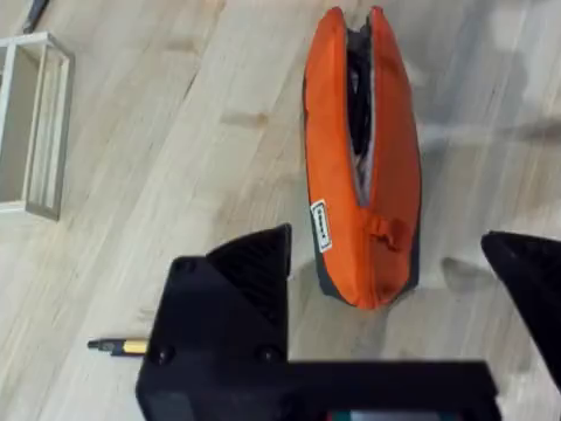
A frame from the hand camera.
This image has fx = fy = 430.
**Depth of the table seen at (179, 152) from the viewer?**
About 41.0cm.

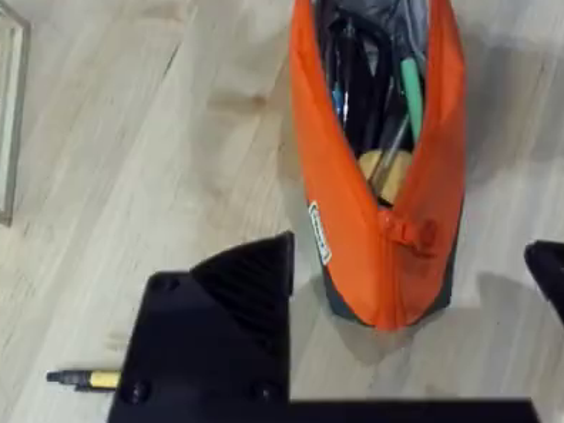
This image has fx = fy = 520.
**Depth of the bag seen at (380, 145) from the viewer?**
About 33.5cm.

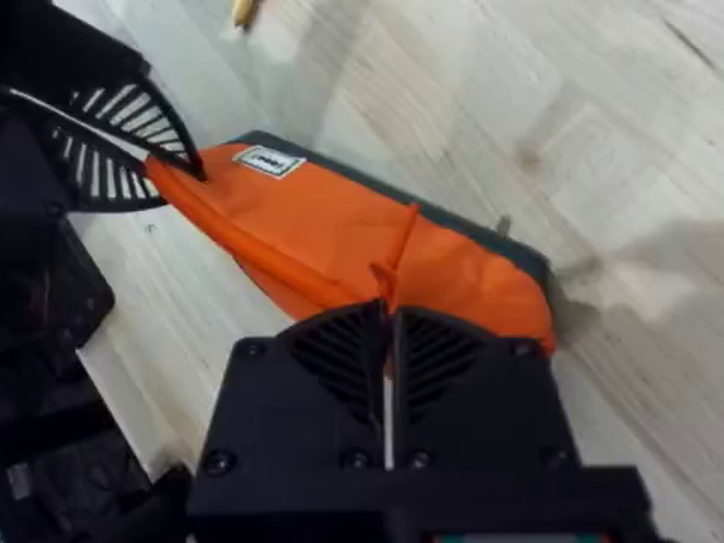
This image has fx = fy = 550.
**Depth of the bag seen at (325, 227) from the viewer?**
About 25.0cm.

